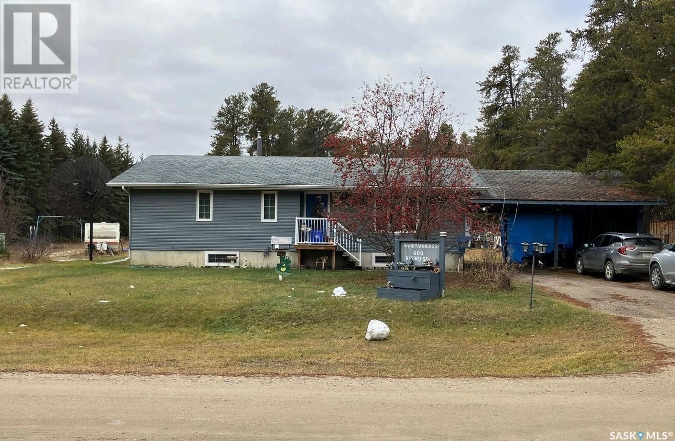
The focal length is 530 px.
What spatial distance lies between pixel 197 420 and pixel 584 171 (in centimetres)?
2097

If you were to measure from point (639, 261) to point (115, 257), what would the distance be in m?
26.3

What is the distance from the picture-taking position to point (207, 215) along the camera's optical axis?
20578mm

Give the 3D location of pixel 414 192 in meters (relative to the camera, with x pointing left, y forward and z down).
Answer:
(-2.25, 15.30, -0.82)

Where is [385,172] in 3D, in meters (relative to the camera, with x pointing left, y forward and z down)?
(-1.42, 15.58, -1.41)

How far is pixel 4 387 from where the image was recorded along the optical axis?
6059mm

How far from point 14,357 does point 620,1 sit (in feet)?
97.4

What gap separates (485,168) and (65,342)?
37.6m

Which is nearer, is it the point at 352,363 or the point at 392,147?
the point at 352,363

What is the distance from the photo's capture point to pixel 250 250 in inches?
803

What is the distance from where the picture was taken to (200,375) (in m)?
6.71

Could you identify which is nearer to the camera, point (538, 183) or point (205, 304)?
point (205, 304)

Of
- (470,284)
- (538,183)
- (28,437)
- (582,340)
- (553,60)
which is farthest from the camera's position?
(553,60)

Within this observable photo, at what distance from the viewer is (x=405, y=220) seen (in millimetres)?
15031

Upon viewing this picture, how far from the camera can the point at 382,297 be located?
12.0 m

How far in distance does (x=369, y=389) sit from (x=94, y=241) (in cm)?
3277

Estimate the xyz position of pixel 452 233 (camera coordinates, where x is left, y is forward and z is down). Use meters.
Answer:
(-3.82, 17.48, 0.44)

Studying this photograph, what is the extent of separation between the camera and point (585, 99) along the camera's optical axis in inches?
1027

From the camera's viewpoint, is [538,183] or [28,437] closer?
[28,437]

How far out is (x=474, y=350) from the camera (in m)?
8.29

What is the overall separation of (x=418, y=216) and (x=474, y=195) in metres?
4.10

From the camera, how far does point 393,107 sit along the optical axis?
51.8 ft

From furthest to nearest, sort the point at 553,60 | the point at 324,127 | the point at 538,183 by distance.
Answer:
the point at 324,127 > the point at 553,60 > the point at 538,183
